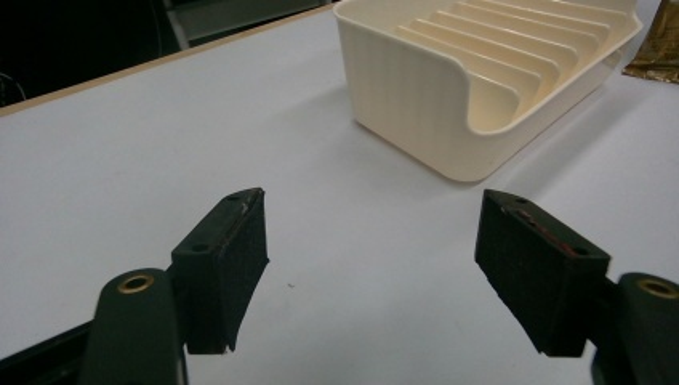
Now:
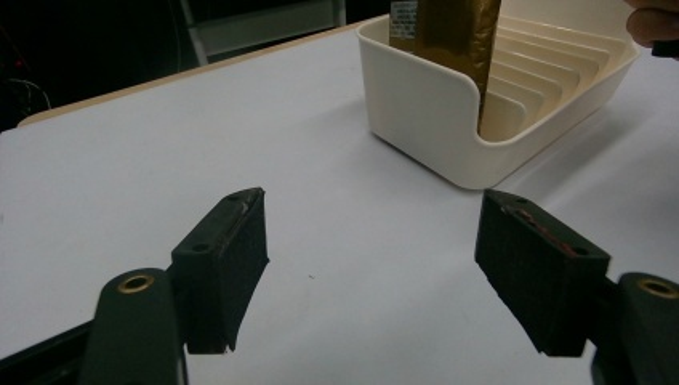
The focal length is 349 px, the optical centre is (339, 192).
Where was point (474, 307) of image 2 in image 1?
[469, 314]
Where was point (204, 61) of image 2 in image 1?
[185, 45]
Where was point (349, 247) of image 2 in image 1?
[333, 251]
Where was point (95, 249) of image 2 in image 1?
[56, 263]
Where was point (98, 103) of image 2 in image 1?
[62, 98]
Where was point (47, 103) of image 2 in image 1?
[21, 94]
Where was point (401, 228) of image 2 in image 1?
[388, 228]
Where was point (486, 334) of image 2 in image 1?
[481, 344]
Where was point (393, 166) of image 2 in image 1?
[379, 157]
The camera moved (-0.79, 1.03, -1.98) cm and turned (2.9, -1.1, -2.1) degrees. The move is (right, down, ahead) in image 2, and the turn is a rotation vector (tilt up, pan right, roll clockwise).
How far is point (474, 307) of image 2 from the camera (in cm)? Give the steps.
Match in image 1: (469, 314)
Lens distortion: small
Corrected for the turn = (469, 314) rotated by (-2.9, 1.1, 2.1) degrees = (474, 340)
Parallax in y = 340 - 307 = 33 px
Pixels from centre = 340 - 192 = 148 px
Depth = (focal length * move down - pixels from centre * move ahead) / parallax = (349 * 1.03 - 148 * (-1.98)) / 33 = (359.47 - (-293.04)) / 33 = 652.51 / 33 = 19.8 cm
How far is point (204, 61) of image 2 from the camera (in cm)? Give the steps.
Match in image 1: (185, 45)
Lens distortion: small
Corrected for the turn = (185, 45) rotated by (-2.9, 1.1, 2.1) degrees = (201, 61)
Parallax in x = 201 - 204 = -3 px, too small to triangulate
Depth by eye: about 160.8 cm
